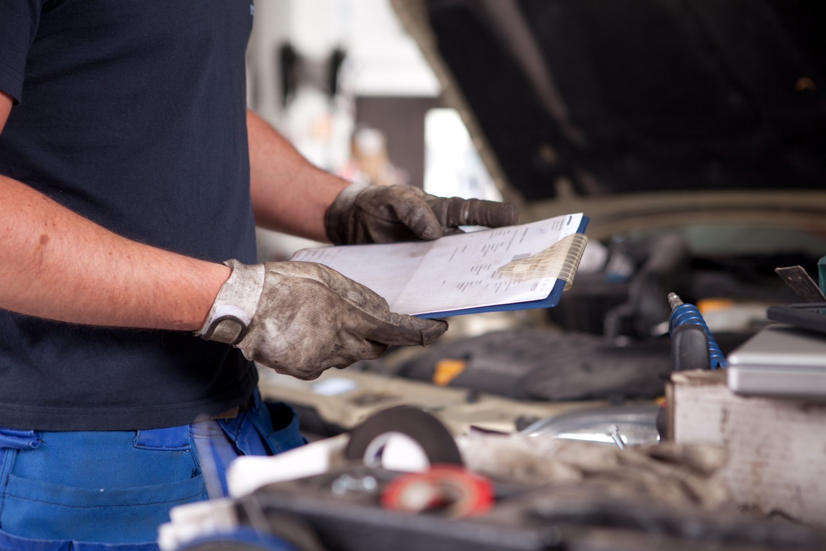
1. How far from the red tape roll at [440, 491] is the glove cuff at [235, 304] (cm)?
approx. 34.9 centimeters
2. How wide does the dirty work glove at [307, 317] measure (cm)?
approx. 11.0 centimeters
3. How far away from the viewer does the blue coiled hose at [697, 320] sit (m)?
approx. 0.780 meters
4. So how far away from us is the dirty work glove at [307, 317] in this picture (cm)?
approx. 87.5 centimeters
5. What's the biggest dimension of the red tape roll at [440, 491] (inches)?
approx. 2.7 inches
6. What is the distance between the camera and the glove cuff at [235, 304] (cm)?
approx. 85.9 centimeters
